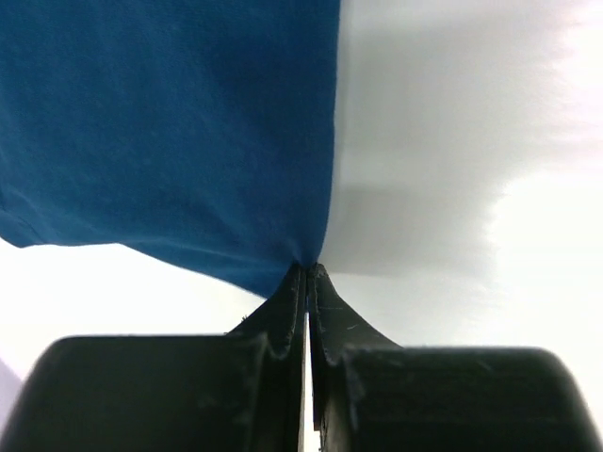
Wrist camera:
**Question:** Is the blue cloth @ x=171, y=123 less than 60 mm from the camera? Answer yes or no.
**Answer:** No

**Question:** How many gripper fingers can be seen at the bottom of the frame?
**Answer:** Two gripper fingers are visible.

**Question:** closer to camera: the spot at pixel x=161, y=147 or the spot at pixel x=14, y=166? Reply in plain English.
**Answer:** That's the spot at pixel x=161, y=147.

**Question:** Quick one: depth of the spot at pixel x=171, y=319? Answer in mm. Reply in plain English.
**Answer:** It's roughly 225 mm from the lens.

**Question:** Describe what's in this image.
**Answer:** A black two-finger gripper is pinching the edge of a dark blue cloth above a bright white surface.

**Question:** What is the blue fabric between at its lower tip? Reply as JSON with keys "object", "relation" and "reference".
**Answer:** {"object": "blue fabric", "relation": "between", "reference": "black gripper fingertips"}

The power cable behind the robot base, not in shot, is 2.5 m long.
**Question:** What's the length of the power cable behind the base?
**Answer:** 2.5 m

